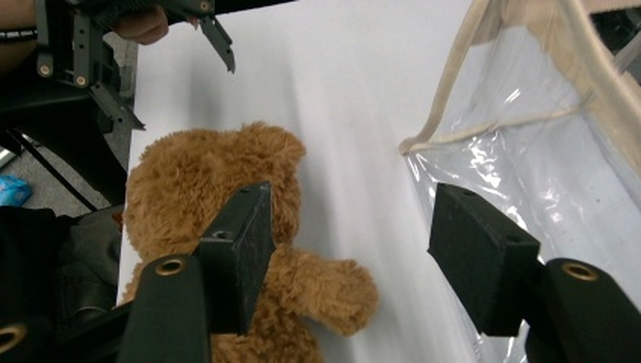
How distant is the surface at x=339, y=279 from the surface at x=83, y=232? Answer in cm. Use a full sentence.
As the crow flies, the surface at x=83, y=232 to the surface at x=339, y=279 is 37.8 cm.

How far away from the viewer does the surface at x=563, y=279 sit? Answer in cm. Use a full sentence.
The surface at x=563, y=279 lies at roughly 6.1 cm from the camera.

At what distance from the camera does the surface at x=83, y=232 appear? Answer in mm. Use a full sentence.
From the viewpoint of this photo, the surface at x=83, y=232 is 422 mm away.

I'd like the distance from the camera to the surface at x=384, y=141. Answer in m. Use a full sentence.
In camera coordinates, the surface at x=384, y=141 has a depth of 0.357 m.

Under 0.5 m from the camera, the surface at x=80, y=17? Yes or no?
yes

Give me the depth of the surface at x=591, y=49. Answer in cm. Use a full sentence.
The surface at x=591, y=49 sits 13.5 cm from the camera.

